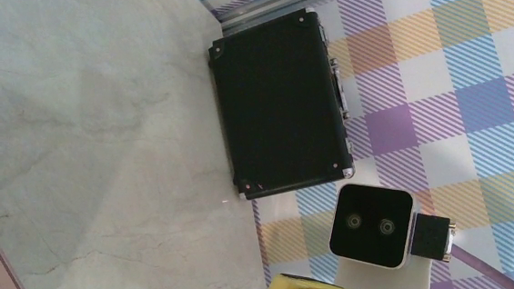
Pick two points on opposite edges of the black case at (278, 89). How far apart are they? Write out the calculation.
Real span ≈ 29.2 cm
Edge pixels: (264, 23), (299, 188)
Span in the image = √((299 − 264)² + (188 − 23)²) = 169 px
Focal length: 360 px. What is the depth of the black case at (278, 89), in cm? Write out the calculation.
Depth = focal length × real span / span in the image = 360 × 29.2 / 169 = 62.2 cm
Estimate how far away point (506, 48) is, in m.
0.66
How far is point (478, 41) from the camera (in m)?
0.68
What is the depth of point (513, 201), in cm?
64.4
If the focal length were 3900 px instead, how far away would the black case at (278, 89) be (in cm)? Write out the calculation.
Depth = focal length × real span / span in the image = 3900 × 29.2 / 169 = 673.8 cm
